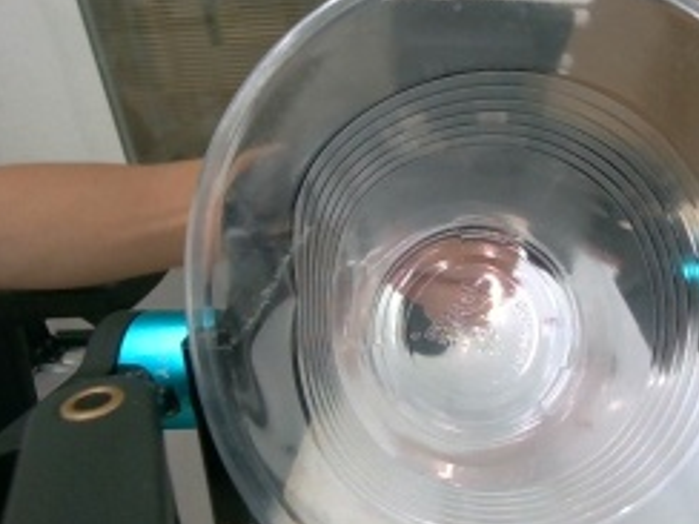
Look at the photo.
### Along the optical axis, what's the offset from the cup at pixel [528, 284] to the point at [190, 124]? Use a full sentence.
Along the viewing axis, the point at [190, 124] lies beyond the cup at pixel [528, 284] by 257.1 cm.

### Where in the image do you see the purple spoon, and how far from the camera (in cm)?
I can't find the purple spoon in this picture.

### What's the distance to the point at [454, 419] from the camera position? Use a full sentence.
Relative to the camera, the point at [454, 419] sits at a depth of 11.8 cm.

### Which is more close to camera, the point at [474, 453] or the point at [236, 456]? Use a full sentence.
Looking at the point at [474, 453] and the point at [236, 456], the camera sits closer to the point at [236, 456].

